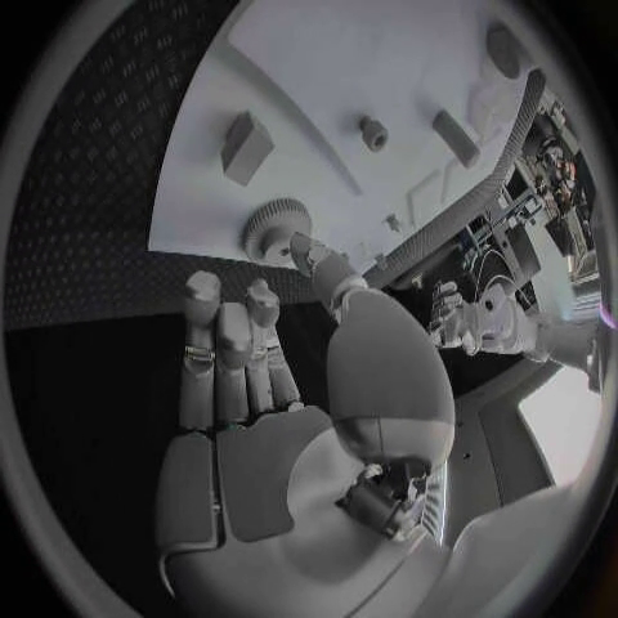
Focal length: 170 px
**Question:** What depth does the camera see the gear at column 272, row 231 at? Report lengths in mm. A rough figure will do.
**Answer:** About 125mm.

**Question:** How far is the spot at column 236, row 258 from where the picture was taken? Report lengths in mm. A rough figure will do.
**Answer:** About 154mm.

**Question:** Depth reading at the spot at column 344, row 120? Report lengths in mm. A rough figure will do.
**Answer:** About 70mm.

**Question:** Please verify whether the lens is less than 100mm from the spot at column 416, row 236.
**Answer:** No.

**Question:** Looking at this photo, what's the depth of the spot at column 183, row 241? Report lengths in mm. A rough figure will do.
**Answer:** About 107mm.

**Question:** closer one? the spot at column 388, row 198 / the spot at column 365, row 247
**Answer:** The spot at column 388, row 198.

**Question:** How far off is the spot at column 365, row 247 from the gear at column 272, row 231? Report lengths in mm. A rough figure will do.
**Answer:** About 167mm.

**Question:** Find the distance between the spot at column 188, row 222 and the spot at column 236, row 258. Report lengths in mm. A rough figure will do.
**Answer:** About 60mm.

